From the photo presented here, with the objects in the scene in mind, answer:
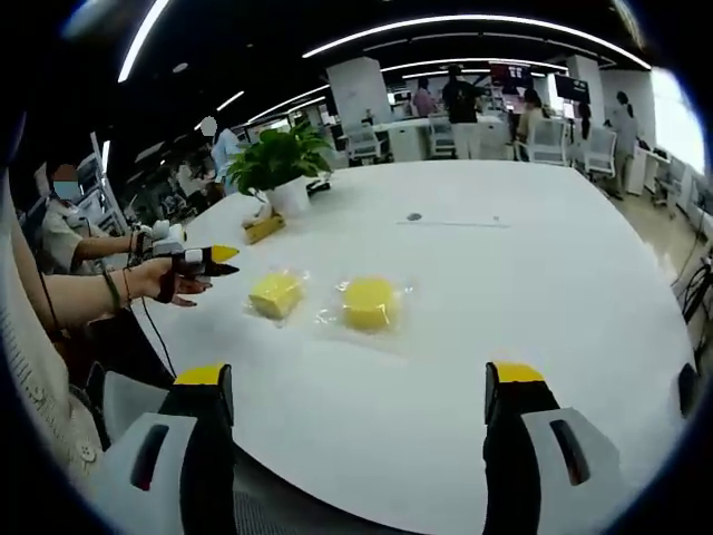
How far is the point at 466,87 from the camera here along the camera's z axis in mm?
1908

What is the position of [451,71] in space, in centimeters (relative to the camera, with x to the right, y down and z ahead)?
(108.6, -223.4, 189.8)

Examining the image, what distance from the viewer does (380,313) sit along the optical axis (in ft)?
1.09

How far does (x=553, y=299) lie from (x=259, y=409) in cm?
47.8

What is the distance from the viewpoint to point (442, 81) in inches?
157.53

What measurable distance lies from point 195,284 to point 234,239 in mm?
488

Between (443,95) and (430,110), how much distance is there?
6.679 ft

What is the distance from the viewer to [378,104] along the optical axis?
4.50 m

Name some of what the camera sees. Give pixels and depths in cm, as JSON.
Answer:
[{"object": "square block", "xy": [274, 294], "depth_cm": 40.7}, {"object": "round block", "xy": [370, 303], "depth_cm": 33.8}]

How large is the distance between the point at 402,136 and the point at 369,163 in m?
0.70

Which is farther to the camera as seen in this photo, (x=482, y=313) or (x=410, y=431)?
(x=482, y=313)

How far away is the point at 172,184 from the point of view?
4021 millimetres

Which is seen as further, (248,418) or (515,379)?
(248,418)

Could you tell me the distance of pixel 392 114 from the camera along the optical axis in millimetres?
4637

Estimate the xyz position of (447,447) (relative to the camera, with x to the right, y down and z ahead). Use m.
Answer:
(0.095, 0.197, 0.182)

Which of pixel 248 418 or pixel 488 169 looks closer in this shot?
pixel 248 418

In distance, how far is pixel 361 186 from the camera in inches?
35.34

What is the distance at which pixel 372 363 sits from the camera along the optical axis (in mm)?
298
